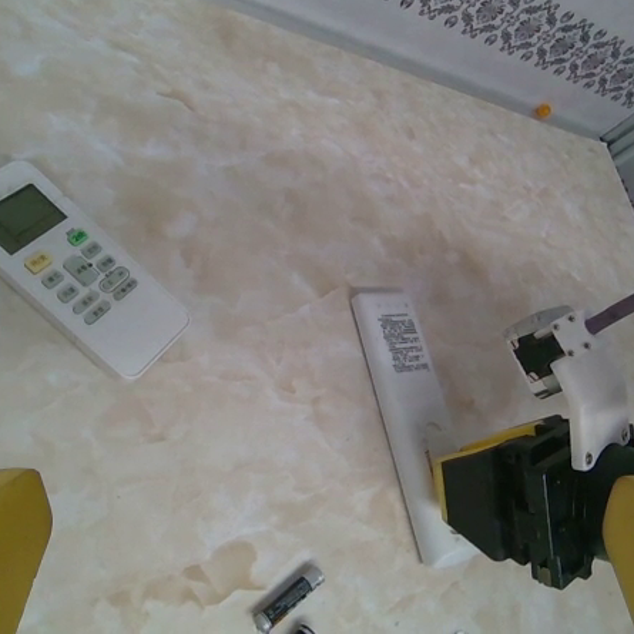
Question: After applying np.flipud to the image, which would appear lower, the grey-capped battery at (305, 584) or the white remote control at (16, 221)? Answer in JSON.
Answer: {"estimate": "the white remote control"}

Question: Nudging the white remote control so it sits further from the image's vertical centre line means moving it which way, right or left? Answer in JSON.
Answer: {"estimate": "left"}

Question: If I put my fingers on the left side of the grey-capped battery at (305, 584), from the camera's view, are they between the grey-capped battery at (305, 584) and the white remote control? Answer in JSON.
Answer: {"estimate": "yes"}

